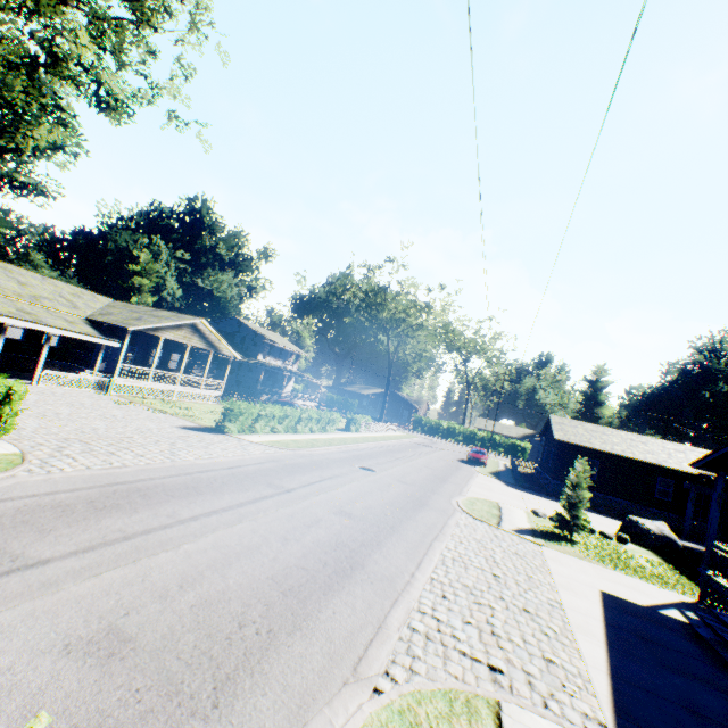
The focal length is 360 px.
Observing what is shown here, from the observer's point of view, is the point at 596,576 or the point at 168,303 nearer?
the point at 596,576

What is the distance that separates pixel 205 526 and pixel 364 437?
88.9ft

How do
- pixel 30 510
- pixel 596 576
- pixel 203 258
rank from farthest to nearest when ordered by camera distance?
pixel 203 258, pixel 596 576, pixel 30 510

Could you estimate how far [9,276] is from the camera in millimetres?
23641

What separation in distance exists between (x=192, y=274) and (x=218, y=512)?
60.2m

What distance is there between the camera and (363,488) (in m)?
16.0

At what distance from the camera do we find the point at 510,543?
1338 cm

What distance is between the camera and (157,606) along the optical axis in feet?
18.6

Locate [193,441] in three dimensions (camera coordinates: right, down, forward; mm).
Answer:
(-7730, 3542, 16547)

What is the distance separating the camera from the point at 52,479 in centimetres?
913

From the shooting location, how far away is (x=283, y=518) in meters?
10.5

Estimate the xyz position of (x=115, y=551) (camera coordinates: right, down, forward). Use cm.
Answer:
(-465, 350, 681)

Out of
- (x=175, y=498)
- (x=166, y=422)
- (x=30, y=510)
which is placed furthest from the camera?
(x=166, y=422)

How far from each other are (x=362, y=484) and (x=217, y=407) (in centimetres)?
1840

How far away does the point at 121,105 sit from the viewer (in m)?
14.4

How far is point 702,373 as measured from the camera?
228 feet

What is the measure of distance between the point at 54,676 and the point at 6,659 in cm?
62

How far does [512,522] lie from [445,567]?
8.11m

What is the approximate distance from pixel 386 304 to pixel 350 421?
723 inches

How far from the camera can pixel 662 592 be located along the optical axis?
12469 mm

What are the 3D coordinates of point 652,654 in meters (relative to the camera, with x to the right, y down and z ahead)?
(6.40, 6.45, 8.08)

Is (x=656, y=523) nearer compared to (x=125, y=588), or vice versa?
(x=125, y=588)

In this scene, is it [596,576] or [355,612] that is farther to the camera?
[596,576]
